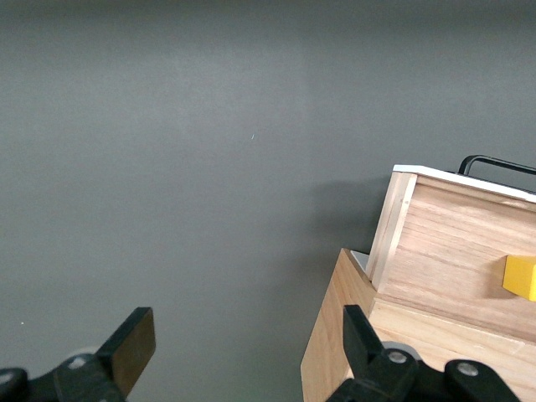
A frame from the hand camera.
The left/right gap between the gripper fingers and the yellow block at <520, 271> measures 35 centimetres right.
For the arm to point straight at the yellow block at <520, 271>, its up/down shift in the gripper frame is 5 centimetres down.
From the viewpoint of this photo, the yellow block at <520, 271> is 43 centimetres away.
